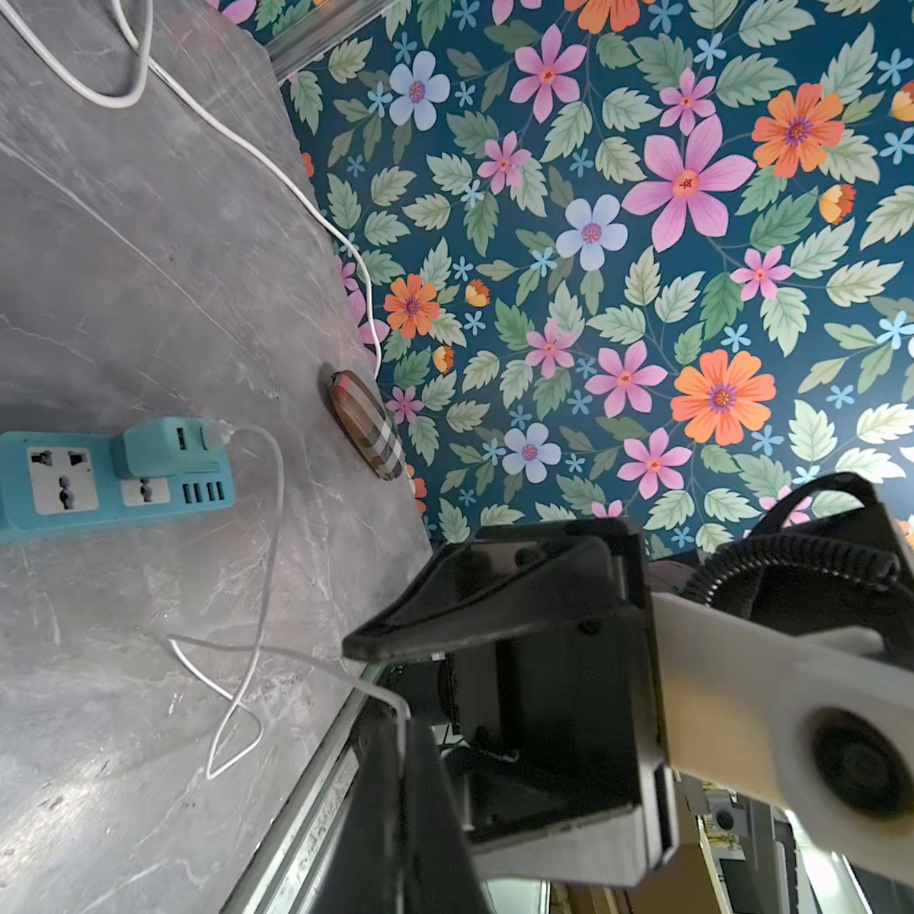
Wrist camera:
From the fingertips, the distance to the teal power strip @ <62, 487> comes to 0.26 m.
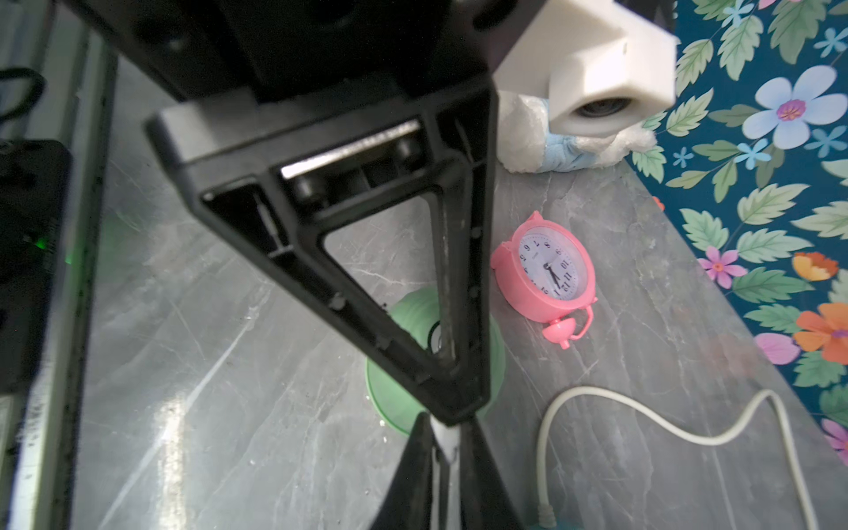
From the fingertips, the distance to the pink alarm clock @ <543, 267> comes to 0.26 m.
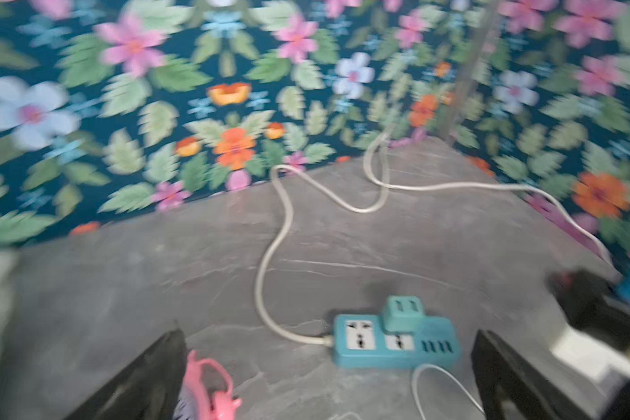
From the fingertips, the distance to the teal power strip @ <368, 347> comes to 0.31 m.
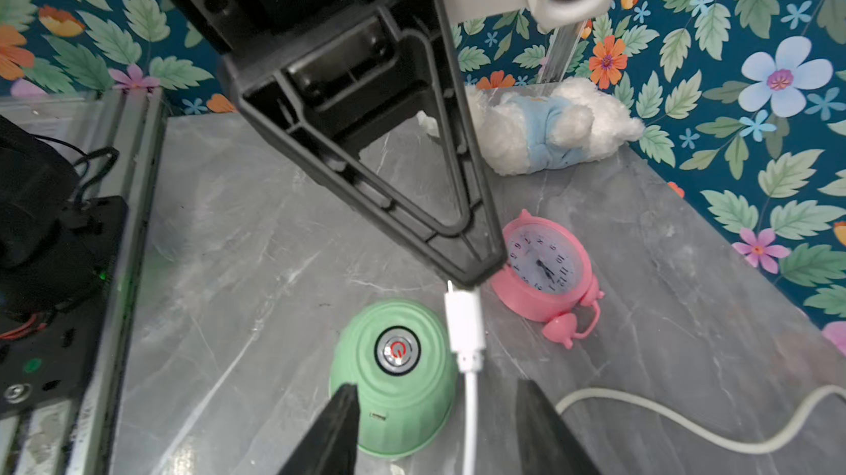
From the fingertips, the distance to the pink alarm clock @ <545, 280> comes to 0.30 m.
